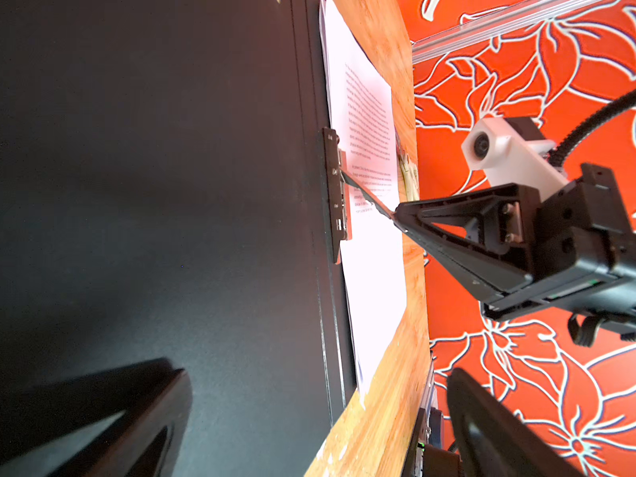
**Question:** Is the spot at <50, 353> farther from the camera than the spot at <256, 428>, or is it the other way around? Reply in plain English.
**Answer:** The spot at <256, 428> is farther.

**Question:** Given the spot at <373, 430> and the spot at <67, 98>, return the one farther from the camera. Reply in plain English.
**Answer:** The farther one is the spot at <373, 430>.

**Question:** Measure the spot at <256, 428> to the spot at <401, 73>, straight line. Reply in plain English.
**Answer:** Best guess: 21.6 inches.

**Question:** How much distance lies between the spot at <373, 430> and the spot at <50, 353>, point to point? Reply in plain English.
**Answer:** That's roughly 11.2 inches.

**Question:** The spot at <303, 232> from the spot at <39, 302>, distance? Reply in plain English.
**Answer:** Around 4.8 inches.

